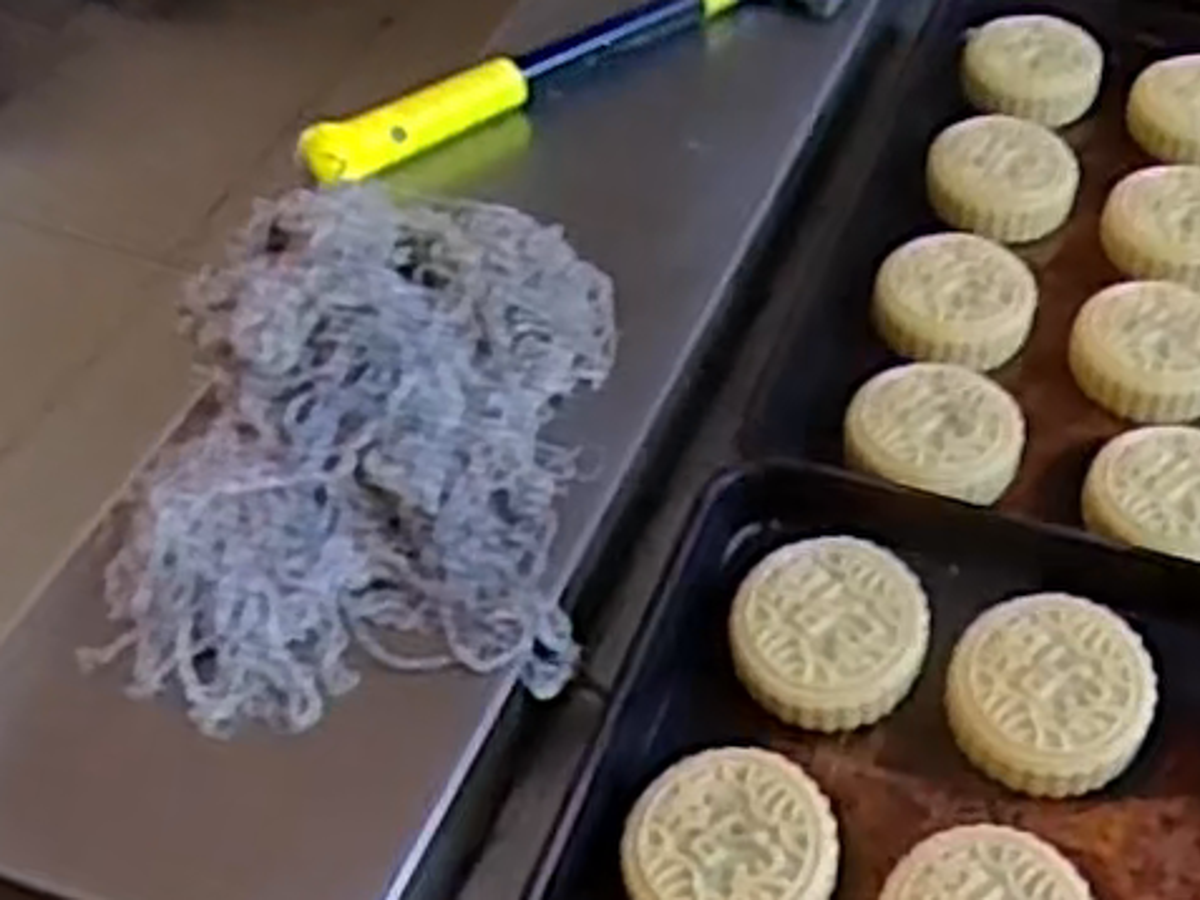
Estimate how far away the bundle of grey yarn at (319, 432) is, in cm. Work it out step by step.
Opposite edges: (301, 188), (298, 731)
True size: about 20.5 cm
Size in pixels = sqrt((301 - 298)^2 + (731 - 188)^2) = 543 px
Focal length: about 1620 px
Distance from the camera = focal length * true size / size in pixels = 1620 * 20.5 / 543 = 61.2 cm
